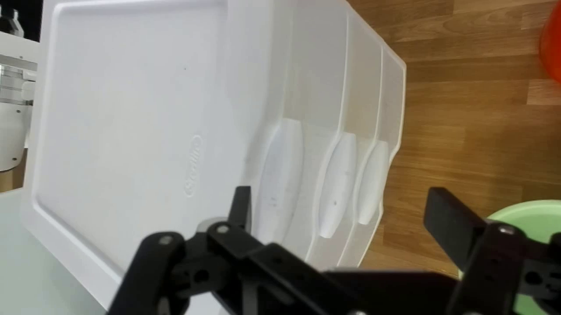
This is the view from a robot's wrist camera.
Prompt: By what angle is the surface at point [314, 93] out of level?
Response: around 88°

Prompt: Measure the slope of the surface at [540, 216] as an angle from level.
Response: around 50°

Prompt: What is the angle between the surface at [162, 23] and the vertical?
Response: around 88°

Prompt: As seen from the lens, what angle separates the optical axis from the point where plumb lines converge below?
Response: around 37°

